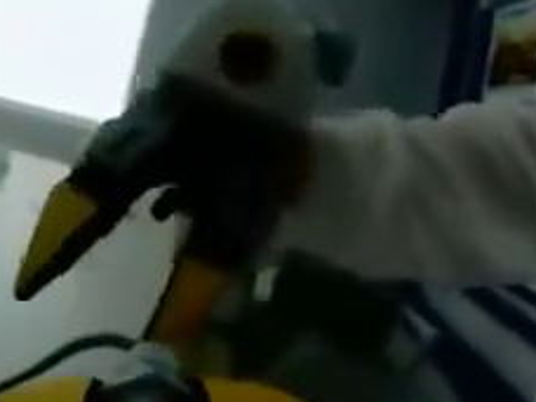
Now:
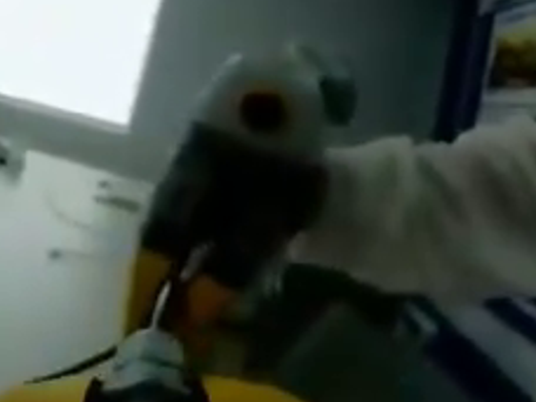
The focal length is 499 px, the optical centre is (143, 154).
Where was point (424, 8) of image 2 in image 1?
[423, 3]
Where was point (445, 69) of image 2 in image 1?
[445, 66]
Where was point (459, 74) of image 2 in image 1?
[459, 70]
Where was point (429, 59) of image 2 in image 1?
[428, 56]
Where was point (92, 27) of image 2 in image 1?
[83, 25]
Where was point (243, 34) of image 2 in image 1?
hidden
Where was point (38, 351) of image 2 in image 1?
out of view
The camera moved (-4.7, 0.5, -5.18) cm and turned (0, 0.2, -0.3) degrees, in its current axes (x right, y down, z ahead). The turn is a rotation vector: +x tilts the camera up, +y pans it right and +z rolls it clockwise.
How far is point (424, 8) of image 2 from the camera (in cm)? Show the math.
Same point in image 1: (423, 3)
Lens distortion: too large to triangulate
Estimated depth ~ 232.8 cm
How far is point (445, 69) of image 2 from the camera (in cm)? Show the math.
Same point in image 1: (445, 66)
Lens distortion: too large to triangulate
Estimated depth ~ 230.3 cm
